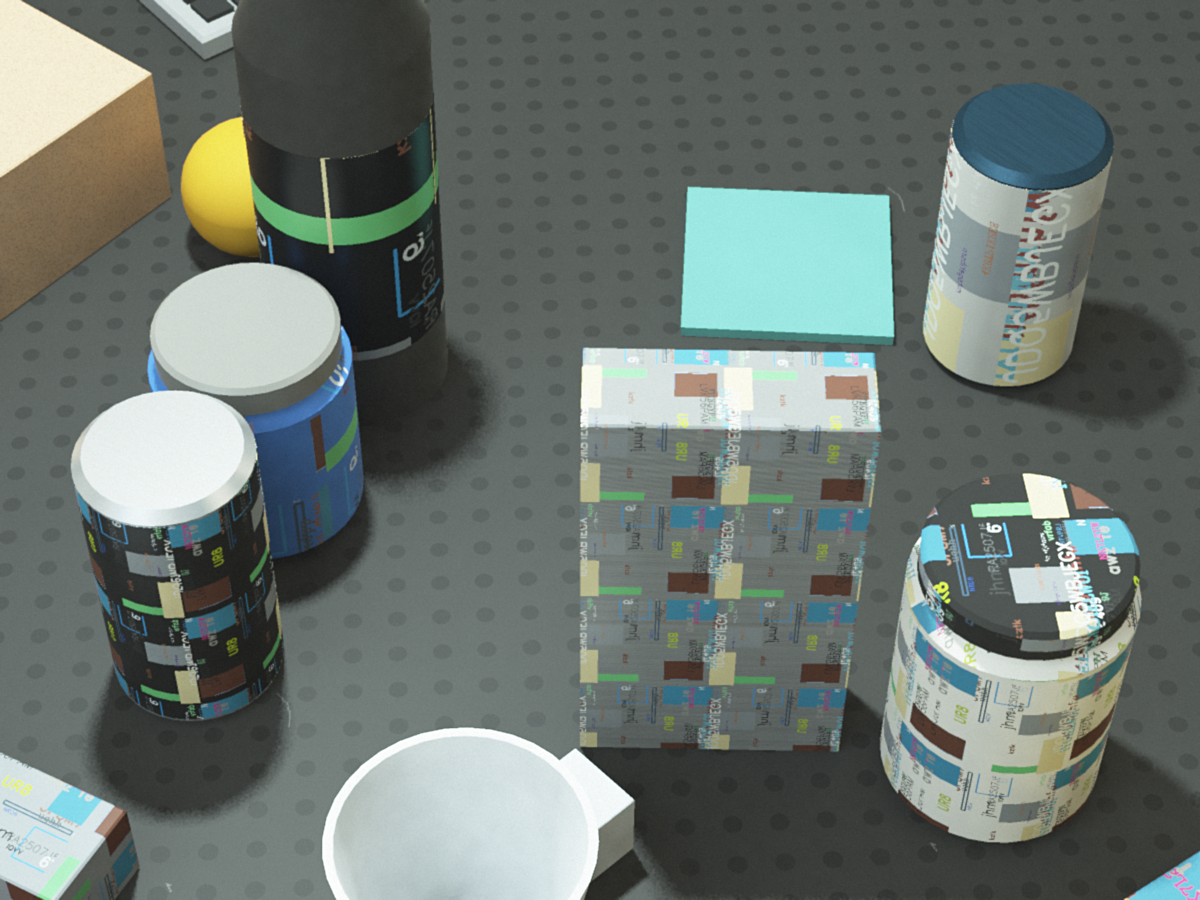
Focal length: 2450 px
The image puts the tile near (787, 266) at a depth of 1.116 m.
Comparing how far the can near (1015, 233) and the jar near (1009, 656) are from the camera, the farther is the can.
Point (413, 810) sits 0.857 m from the camera.
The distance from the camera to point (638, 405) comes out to 0.814 m.
